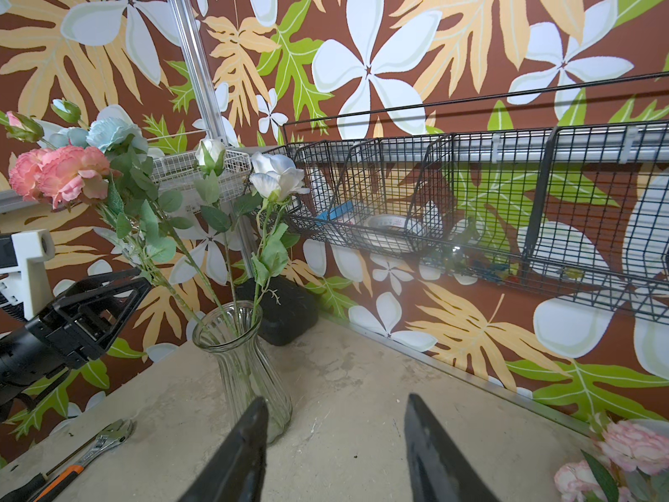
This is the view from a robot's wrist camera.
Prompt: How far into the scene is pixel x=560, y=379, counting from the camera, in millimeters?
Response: 446 millimeters

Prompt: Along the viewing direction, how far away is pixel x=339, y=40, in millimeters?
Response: 444 millimeters

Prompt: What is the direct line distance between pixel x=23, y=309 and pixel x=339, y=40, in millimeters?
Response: 513 millimeters

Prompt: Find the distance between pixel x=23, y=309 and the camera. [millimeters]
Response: 284 millimeters

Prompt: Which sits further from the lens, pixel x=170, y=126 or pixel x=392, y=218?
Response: pixel x=170, y=126

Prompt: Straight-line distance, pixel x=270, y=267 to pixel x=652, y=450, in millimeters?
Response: 473 millimeters

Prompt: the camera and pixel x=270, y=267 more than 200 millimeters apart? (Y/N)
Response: Y

